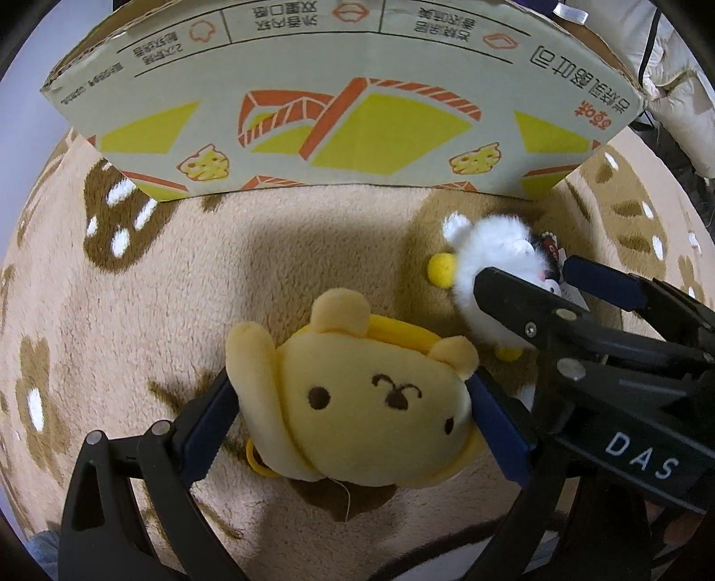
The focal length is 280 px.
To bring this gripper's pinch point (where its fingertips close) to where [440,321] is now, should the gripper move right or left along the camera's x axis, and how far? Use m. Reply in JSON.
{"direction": "right", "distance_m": 0.036}

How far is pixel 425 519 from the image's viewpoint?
0.297 ft

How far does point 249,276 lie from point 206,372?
0.146 ft

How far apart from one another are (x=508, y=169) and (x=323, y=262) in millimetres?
99

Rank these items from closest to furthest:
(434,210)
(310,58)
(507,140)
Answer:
(310,58) < (507,140) < (434,210)

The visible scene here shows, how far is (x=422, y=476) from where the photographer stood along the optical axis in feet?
0.253

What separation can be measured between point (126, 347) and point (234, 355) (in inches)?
3.00

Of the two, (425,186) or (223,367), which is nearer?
(223,367)

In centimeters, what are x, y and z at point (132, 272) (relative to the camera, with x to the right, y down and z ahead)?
(-11.3, -1.0, 10.7)

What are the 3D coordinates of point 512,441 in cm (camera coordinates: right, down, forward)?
(4.7, 4.4, 6.3)

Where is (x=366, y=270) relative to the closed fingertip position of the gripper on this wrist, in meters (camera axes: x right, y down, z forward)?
(0.005, -0.043, -0.018)

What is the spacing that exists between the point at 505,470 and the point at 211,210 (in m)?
0.158

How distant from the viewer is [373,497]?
0.092m

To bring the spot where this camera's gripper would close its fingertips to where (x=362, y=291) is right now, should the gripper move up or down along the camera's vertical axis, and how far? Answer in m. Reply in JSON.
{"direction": "up", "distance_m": 0.035}

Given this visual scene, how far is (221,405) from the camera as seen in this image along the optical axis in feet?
0.263

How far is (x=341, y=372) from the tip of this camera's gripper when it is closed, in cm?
5.2

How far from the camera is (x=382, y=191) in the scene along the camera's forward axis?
4.77 inches

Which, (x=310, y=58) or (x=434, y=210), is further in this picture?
(x=434, y=210)

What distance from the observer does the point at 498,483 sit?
0.313 ft

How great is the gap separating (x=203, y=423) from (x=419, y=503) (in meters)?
0.095

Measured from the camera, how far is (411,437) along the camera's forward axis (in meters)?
0.076

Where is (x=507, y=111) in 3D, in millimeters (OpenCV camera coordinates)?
(56, -65, 72)

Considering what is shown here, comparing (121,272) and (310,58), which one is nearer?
(310,58)

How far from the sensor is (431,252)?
4.55 inches

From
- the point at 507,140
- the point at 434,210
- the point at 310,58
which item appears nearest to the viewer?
the point at 310,58

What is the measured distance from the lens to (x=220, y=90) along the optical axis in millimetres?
62

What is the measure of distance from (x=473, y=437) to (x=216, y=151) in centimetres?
14.9
